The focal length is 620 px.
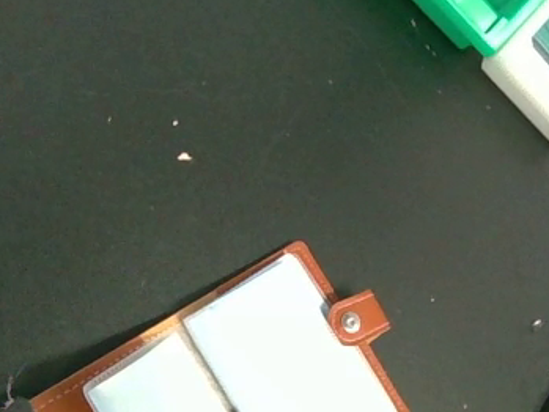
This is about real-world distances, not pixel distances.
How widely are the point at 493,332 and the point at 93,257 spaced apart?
0.783 feet

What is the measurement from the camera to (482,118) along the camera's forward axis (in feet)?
1.48

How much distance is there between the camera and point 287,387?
0.26 m

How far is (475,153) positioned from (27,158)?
0.30m

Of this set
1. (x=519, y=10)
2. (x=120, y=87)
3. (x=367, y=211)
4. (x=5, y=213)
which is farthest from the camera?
(x=519, y=10)

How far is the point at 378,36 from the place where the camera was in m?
0.42

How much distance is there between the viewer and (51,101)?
0.26 m

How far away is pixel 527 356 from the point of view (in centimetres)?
37.0

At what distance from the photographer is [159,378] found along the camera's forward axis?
229 millimetres

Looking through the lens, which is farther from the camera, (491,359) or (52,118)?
(491,359)

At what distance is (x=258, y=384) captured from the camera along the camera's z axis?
249mm

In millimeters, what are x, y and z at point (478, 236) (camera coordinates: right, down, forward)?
(133, 20, 391)

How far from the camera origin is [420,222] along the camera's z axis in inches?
14.30

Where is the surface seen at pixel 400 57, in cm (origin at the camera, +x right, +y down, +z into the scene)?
(8.7, -10.2, 42.3)

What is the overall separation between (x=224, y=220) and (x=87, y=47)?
9.8cm

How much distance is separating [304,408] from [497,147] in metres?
0.28

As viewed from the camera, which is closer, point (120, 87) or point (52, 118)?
point (52, 118)

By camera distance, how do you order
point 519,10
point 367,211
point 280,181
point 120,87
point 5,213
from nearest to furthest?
1. point 5,213
2. point 120,87
3. point 280,181
4. point 367,211
5. point 519,10

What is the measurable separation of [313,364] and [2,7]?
7.90 inches

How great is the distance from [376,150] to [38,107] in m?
0.19

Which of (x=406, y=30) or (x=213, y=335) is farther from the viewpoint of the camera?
(x=406, y=30)

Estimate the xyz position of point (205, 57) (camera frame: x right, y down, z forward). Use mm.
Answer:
(-35, -75, 322)

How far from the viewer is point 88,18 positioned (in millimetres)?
291
